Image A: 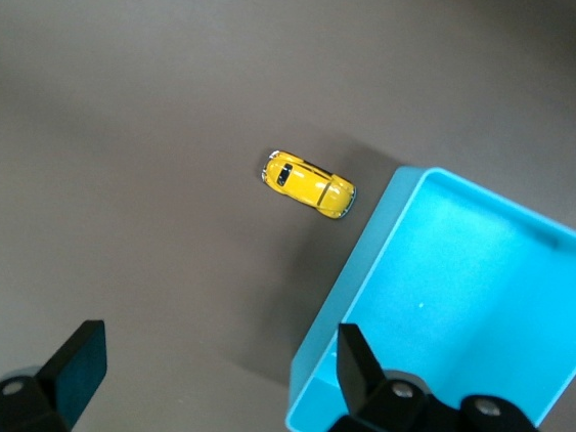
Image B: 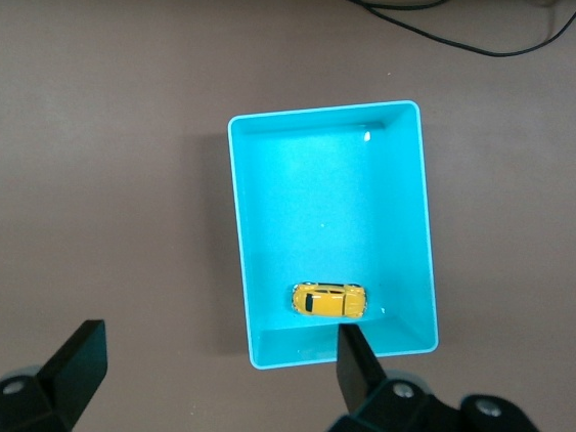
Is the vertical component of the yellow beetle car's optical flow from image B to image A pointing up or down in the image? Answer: up
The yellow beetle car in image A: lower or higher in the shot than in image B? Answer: higher
